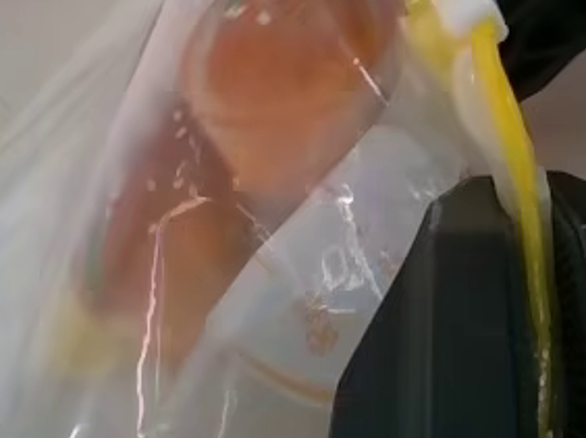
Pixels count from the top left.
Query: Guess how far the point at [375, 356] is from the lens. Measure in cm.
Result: 6.9 cm
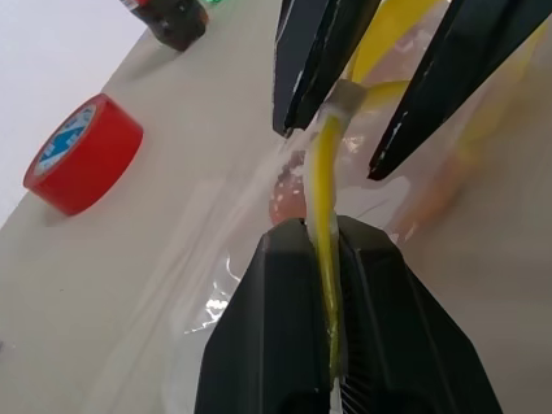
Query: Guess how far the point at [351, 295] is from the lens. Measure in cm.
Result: 7.3 cm
